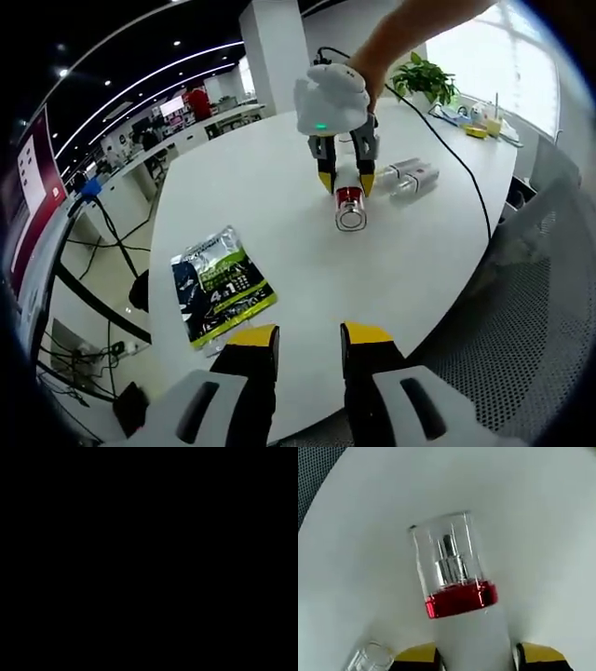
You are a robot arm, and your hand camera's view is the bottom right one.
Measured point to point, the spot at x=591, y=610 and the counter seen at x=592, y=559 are 4 cm apart.
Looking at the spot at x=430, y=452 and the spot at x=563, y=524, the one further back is the spot at x=430, y=452.
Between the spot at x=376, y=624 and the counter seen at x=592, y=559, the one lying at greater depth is the spot at x=376, y=624.
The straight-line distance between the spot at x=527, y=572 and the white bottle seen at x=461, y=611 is 6 cm.
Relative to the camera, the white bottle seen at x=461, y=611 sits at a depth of 9 cm.
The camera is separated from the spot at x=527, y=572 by 12 cm.
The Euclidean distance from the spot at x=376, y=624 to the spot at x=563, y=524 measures 16 cm.
